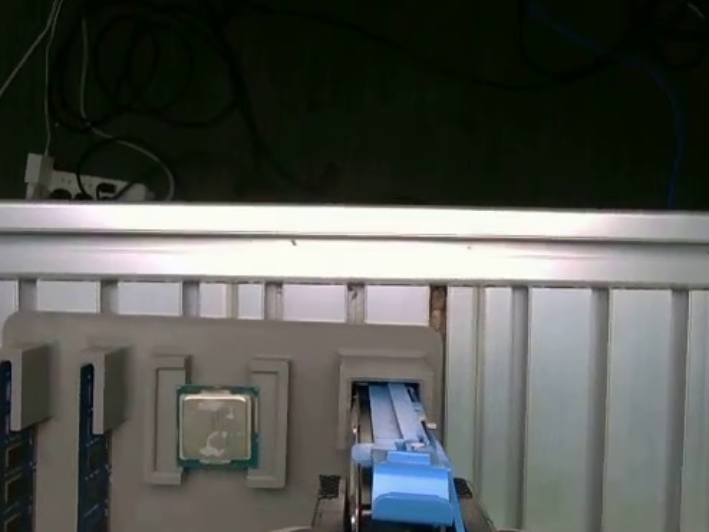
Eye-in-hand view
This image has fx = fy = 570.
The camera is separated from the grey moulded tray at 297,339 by 27 cm.
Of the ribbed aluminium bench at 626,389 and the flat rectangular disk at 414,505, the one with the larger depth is the ribbed aluminium bench.
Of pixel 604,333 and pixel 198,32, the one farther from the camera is pixel 198,32.
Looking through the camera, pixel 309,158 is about 111 cm away.
